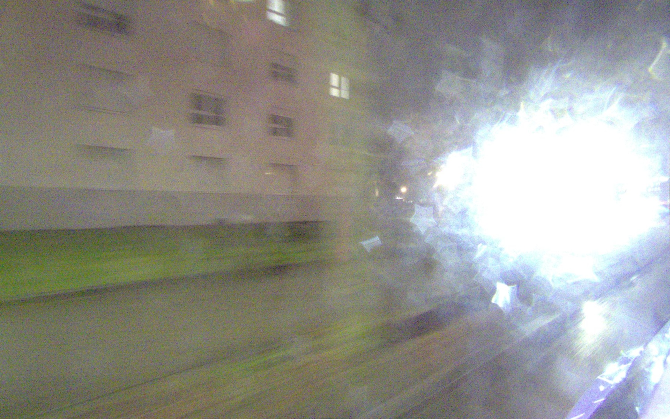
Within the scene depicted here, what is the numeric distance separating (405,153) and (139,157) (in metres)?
46.7

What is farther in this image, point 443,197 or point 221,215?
point 221,215

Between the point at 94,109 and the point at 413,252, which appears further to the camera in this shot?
the point at 94,109

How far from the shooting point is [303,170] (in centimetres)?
1817

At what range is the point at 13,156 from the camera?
35.6 feet

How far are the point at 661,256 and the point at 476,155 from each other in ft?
170

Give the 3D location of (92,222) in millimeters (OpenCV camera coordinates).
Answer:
(-8389, 570, 12219)

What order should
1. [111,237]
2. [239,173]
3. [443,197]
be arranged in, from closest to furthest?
[443,197] → [111,237] → [239,173]

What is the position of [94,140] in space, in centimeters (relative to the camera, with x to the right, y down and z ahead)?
(-834, -220, 1222)

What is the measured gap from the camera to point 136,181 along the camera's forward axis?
13.1 metres

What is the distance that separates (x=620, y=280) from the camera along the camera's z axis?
7.09 meters

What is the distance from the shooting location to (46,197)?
37.5 ft

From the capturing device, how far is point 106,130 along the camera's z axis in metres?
12.4

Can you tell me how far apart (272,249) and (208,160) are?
803cm

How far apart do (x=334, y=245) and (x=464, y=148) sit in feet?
204

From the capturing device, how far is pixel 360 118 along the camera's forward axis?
3115 mm

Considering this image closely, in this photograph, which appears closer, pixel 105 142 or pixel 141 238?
pixel 141 238

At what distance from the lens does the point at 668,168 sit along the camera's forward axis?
32.8 metres

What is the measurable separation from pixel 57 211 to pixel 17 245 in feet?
14.7

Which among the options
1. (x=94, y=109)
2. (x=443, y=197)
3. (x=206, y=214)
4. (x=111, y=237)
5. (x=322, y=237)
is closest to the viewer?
(x=443, y=197)

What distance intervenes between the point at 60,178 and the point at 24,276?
8016 millimetres

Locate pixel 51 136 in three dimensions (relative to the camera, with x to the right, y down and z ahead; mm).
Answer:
(-9207, -2211, 11431)

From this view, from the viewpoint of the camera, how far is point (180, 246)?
851 cm
